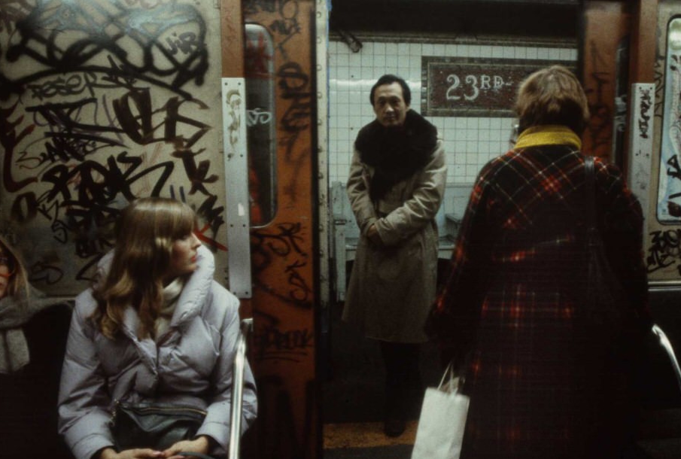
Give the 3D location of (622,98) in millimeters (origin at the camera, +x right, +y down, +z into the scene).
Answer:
(1507, -699, 3035)

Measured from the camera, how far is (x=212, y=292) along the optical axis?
8.30 feet

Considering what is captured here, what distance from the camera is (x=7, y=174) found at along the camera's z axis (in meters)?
2.81

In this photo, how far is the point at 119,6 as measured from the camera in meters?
2.75

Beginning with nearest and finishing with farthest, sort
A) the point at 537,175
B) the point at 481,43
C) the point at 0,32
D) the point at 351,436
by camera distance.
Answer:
the point at 537,175 < the point at 0,32 < the point at 351,436 < the point at 481,43

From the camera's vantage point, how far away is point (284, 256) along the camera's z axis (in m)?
2.93

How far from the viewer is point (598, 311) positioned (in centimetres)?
201

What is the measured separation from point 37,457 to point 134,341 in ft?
1.97

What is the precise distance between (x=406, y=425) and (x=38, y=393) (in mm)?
2606

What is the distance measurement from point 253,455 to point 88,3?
2.31m

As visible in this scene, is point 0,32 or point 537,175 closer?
point 537,175

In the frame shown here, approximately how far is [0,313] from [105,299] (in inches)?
16.7

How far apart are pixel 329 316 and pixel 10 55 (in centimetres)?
267

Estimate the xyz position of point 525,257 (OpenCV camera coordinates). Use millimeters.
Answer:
(673, 103, 2065)

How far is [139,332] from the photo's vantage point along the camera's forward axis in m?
2.35

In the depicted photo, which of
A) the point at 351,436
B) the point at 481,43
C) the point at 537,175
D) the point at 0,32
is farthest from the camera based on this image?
the point at 481,43

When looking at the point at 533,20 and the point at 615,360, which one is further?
the point at 533,20

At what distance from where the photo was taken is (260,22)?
111 inches

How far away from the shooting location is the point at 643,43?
294 centimetres

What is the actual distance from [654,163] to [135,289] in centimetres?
269

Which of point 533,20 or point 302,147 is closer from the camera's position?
point 302,147

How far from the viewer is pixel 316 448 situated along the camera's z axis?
3.04 metres

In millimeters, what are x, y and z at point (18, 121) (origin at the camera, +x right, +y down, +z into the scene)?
(-1500, -501, 2787)
